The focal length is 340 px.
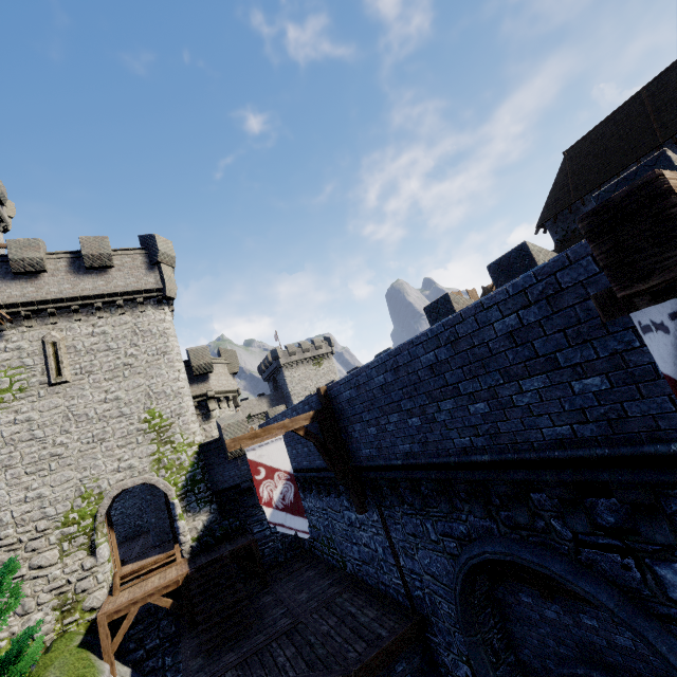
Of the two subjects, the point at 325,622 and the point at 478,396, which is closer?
the point at 478,396

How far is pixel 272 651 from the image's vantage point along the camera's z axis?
10.4m

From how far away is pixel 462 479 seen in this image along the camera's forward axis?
6.72 m

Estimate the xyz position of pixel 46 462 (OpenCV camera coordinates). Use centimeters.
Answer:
(-1343, 571, 1555)

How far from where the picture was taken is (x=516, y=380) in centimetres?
525

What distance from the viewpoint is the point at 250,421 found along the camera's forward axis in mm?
53906

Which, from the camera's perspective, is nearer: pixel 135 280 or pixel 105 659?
pixel 105 659

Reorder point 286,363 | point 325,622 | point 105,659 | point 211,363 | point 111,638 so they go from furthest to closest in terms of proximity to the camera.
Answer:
point 286,363
point 211,363
point 111,638
point 105,659
point 325,622

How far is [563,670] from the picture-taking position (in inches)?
273

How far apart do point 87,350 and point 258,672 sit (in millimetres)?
16173

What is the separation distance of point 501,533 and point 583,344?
4.43 metres

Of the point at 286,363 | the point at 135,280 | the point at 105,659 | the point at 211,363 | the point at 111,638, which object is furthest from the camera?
the point at 286,363

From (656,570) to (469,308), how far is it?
4.35 metres

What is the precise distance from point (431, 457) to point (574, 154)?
1368 inches

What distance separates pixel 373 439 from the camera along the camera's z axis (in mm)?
9148

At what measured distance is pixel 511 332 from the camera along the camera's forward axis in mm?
5168

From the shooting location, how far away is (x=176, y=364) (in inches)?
762

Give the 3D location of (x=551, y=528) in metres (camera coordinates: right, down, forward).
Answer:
(3.62, 3.23, 5.75)

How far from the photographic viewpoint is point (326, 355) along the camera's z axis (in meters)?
60.2

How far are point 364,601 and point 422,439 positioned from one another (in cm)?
767

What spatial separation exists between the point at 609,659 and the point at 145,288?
22764 millimetres

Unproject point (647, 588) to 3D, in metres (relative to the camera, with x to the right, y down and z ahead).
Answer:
(4.29, 3.47, 4.69)

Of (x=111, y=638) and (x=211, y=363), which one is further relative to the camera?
(x=211, y=363)
